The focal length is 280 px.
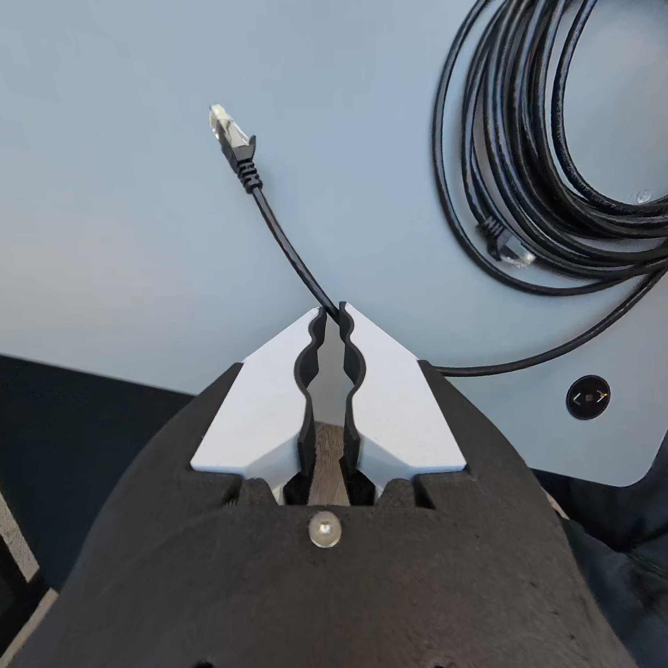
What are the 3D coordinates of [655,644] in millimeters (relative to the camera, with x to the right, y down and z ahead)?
(240, 231, 209)

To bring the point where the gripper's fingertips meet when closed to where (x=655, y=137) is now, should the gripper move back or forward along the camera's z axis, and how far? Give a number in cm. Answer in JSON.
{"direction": "forward", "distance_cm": 3.3}

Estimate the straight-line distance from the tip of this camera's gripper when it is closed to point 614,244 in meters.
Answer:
0.20

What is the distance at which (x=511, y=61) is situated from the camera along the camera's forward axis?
16.2cm

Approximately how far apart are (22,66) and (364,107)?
0.18m

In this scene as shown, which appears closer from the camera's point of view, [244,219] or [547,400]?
[244,219]

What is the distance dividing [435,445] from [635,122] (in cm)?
26.4

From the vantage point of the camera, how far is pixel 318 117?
0.544ft

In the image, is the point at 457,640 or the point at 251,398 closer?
the point at 457,640

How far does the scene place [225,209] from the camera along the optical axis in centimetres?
16.8

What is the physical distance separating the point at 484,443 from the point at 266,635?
5.7 cm

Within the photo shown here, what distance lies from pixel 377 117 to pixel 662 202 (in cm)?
19.2

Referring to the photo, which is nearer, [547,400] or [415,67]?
[415,67]

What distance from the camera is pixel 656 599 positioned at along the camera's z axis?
0.729 ft

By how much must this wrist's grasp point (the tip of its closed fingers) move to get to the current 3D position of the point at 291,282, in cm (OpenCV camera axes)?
(-2.6, -1.8, 2.5)

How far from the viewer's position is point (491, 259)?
187mm

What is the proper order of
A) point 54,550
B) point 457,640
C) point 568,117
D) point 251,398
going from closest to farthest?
point 457,640, point 251,398, point 568,117, point 54,550

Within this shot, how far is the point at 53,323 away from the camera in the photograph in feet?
0.55

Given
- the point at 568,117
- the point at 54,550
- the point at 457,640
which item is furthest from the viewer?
the point at 54,550

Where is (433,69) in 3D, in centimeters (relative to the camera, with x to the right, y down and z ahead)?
(5.9, -15.8, 16.8)

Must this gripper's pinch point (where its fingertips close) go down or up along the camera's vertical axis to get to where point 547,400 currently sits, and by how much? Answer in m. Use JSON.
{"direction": "down", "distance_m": 0.064}

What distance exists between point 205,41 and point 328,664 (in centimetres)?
24.7

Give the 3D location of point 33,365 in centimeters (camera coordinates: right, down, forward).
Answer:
(-42.9, 4.5, 40.1)

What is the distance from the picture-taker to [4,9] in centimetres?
14.4

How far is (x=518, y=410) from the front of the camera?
0.21 metres

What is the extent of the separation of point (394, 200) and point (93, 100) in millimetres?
177

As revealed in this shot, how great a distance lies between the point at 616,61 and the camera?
0.18 metres
